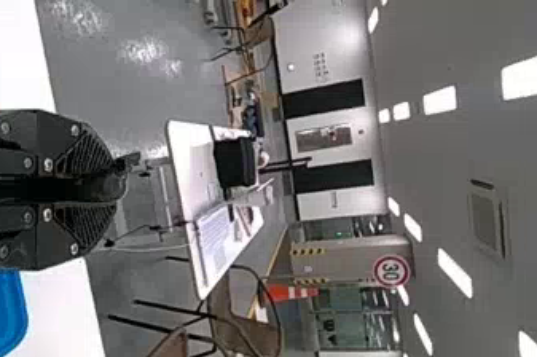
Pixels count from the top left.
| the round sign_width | 45 cm |
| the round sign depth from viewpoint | 449 cm |
